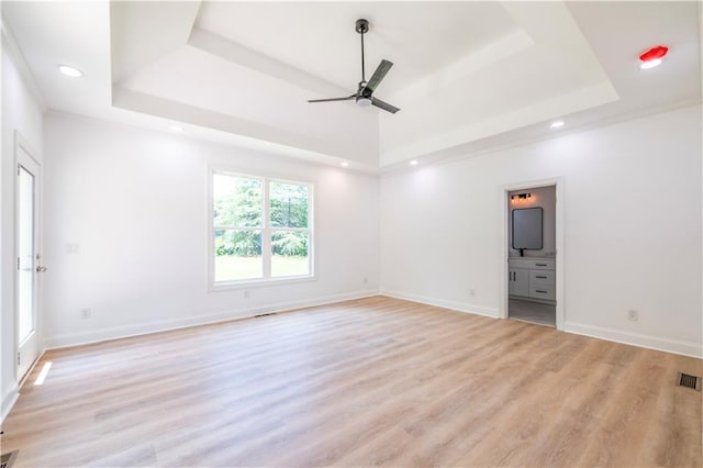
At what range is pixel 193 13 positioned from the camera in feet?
7.85

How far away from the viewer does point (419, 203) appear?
20.0ft

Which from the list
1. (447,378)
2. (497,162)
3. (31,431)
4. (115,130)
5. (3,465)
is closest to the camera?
(3,465)

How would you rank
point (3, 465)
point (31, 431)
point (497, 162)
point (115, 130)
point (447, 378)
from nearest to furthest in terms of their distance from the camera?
point (3, 465), point (31, 431), point (447, 378), point (115, 130), point (497, 162)

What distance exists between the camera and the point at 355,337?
3.89m

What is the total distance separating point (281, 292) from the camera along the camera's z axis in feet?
17.6

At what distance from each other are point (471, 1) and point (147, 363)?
4521mm

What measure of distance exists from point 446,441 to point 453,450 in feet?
0.29

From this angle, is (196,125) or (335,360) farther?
(196,125)

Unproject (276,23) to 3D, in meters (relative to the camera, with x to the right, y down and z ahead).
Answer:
(-0.72, -2.01, 2.96)

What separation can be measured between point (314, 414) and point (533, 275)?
17.8 ft

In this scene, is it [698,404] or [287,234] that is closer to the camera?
[698,404]

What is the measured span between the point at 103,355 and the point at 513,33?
541 cm

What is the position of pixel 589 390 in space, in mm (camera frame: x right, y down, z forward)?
(1949, 1283, 2537)

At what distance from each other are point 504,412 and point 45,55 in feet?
14.5

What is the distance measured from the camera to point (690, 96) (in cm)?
319

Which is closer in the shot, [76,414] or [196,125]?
[76,414]

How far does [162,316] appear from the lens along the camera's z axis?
13.7ft

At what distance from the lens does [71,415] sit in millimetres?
2178

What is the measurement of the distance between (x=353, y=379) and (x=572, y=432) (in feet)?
5.24

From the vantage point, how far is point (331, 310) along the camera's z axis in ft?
17.6

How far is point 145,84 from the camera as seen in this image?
3.42 meters

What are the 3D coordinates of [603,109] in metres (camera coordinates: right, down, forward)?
(2.84, -1.40, 3.49)
